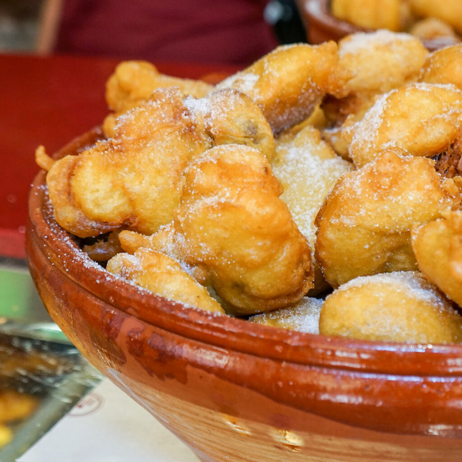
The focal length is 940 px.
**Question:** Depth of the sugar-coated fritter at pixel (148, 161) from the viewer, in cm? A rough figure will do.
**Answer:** About 33 centimetres

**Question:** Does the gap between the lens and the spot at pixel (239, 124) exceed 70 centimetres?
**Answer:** No

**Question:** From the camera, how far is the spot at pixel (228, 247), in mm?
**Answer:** About 297 millimetres

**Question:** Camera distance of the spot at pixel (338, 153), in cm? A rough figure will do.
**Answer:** About 36 centimetres

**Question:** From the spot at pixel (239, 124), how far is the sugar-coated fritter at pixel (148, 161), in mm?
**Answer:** About 34 millimetres

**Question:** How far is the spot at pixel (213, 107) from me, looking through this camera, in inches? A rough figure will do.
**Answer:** About 13 inches

